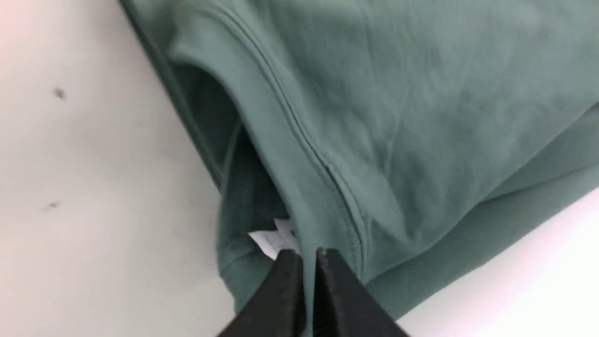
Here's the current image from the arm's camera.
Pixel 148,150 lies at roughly 7 in from the camera.
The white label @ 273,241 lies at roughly 7 in from the camera.
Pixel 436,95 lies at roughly 7 in from the camera.
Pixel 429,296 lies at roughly 8 in from the camera.
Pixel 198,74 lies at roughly 7 in from the camera.
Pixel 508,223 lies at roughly 8 in from the camera.
